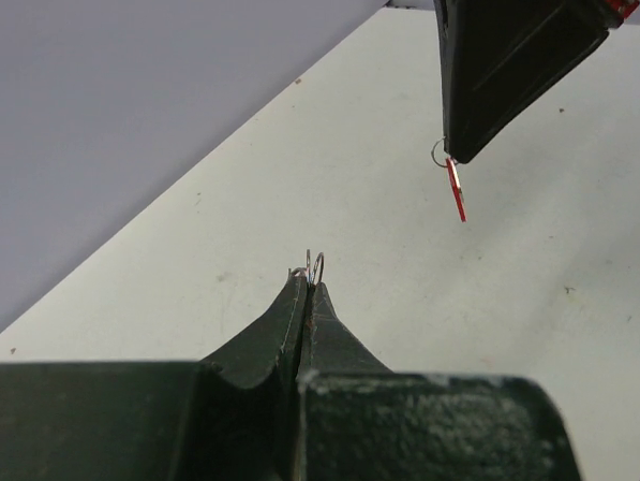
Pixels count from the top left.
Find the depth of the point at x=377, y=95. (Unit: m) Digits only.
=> 0.675
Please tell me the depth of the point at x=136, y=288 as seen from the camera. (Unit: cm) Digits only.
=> 59.1
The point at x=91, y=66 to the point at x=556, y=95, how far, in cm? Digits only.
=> 62.5
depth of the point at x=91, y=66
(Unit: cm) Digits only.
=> 58.0
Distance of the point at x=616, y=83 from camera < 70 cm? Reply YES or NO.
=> YES
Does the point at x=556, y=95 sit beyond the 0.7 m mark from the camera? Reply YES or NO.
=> NO
